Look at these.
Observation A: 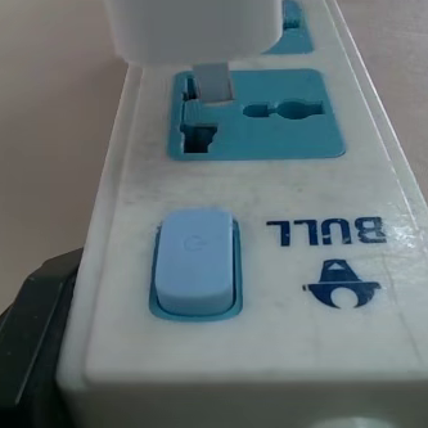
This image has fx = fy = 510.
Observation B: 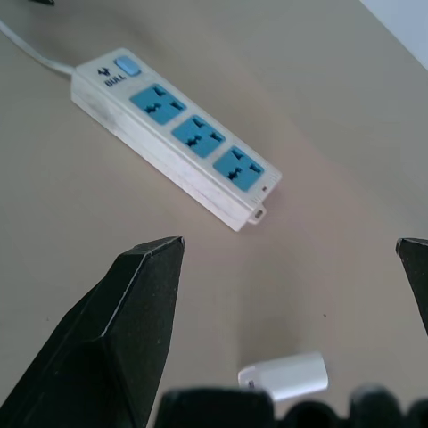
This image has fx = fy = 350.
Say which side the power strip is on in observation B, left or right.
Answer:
Left.
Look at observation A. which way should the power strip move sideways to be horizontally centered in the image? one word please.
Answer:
Left.
